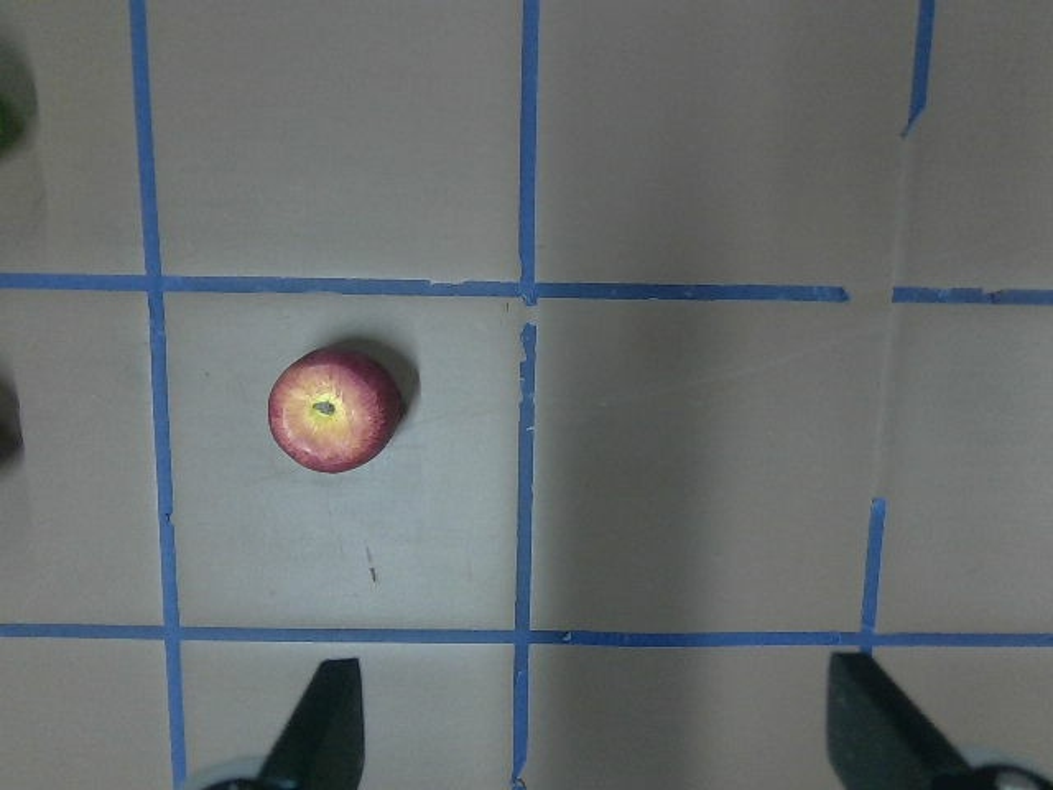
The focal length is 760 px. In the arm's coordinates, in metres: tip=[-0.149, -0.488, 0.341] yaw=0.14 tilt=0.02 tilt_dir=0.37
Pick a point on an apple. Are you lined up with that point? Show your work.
Apple: pixel (334, 407)
Going straight down, the gripper lands at: (543, 428)
Gap right in the picture ≈ -0.122 m
Gap up in the picture ≈ 0.025 m
Picture right, in the arm's axes = (cos(yaw), sin(yaw)) = (cos(0.14), sin(0.14)) = (0.990, 0.140)
Picture up, in the arm's axes = (-sin(yaw), cos(yaw)) = (-0.140, 0.990)
Move = gap right × picture right + gap up × picture up = -0.122 × (0.990, 0.140) + 0.025 × (-0.140, 0.990) = (-0.124, 0.008) m
New position = tip + move = (-0.149, -0.488) + (-0.124, 0.008) = (-0.273, -0.480) m
Length of the move = √((-0.124)² + 0.008²) = 0.124 m
Lined up (within 0.02 m)? 0.124 ≥ 0.02, so no
